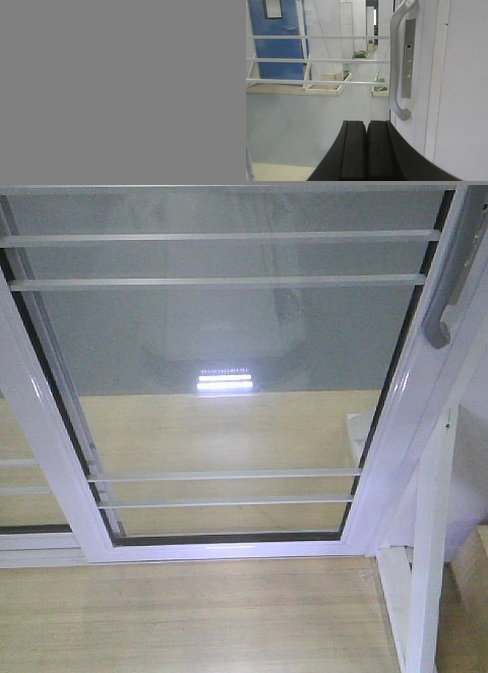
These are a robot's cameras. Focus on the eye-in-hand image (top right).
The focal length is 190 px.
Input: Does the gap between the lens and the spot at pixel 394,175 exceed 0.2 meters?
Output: No.
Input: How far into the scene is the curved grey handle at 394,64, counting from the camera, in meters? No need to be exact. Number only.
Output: 0.47
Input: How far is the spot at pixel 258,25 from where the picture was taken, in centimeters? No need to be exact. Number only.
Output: 58
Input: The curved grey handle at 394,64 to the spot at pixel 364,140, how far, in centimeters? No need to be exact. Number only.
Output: 40
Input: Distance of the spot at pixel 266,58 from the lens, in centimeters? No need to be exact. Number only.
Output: 60
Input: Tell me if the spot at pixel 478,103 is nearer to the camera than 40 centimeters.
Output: No.
